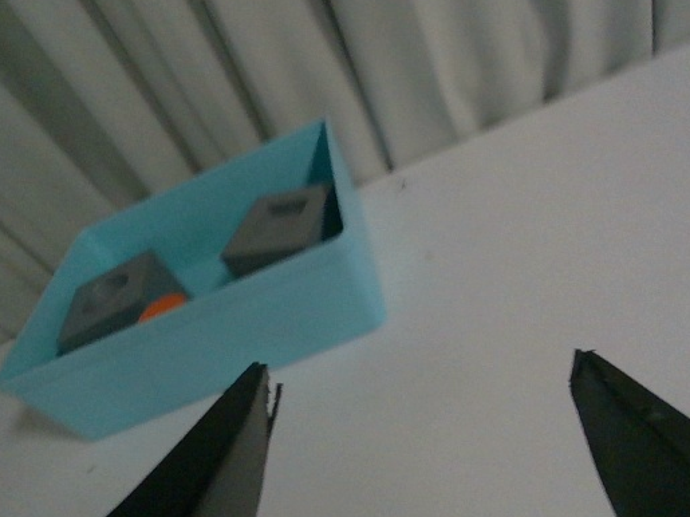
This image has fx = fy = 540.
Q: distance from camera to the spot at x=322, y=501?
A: about 33.4 cm
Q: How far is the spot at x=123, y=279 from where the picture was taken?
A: about 49.4 cm
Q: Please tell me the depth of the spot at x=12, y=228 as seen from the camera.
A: about 62.5 cm
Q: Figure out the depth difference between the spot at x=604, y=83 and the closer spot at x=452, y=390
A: about 16.6 cm
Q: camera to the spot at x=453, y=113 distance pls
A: about 57.0 cm
